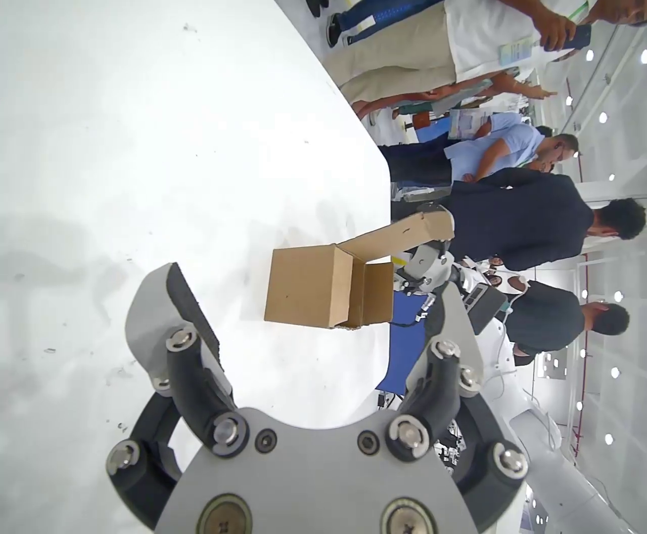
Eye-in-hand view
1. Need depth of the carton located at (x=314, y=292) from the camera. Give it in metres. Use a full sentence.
The carton located at (x=314, y=292) has a depth from the camera of 0.24 metres.
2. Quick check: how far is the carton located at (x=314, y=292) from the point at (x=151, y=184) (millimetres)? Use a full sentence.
A string stretched from the carton located at (x=314, y=292) to the point at (x=151, y=184) would measure 158 millimetres.
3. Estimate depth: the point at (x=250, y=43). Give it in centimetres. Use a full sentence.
Along the camera's viewing axis, the point at (x=250, y=43) is 24 centimetres out.
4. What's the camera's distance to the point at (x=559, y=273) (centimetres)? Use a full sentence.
The point at (x=559, y=273) lies at roughly 560 centimetres from the camera.
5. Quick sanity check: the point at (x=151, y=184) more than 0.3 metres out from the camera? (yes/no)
No.
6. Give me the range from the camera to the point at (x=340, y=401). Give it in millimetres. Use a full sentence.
Looking through the camera, the point at (x=340, y=401) is about 424 millimetres away.
